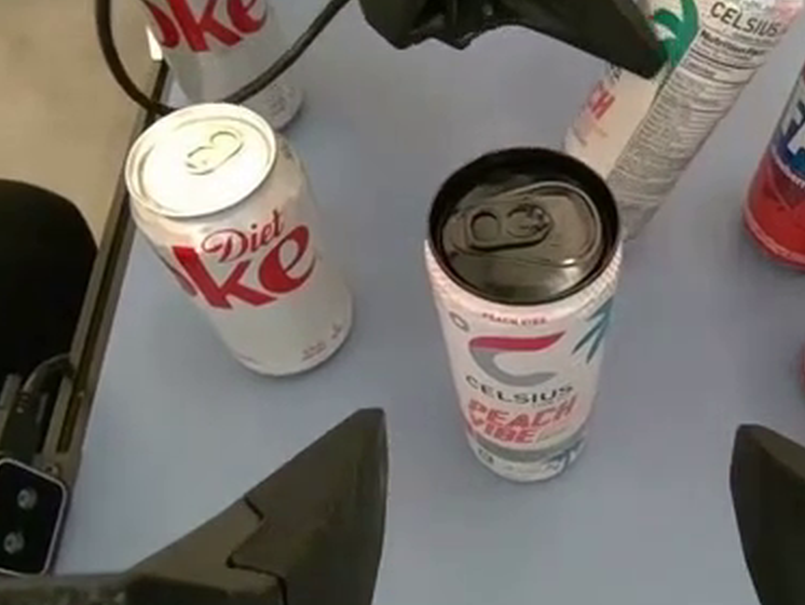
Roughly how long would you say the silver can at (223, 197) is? 0.126 m
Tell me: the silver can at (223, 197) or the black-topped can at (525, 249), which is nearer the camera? The black-topped can
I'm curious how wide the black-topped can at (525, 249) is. 0.049 m
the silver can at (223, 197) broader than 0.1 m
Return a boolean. False
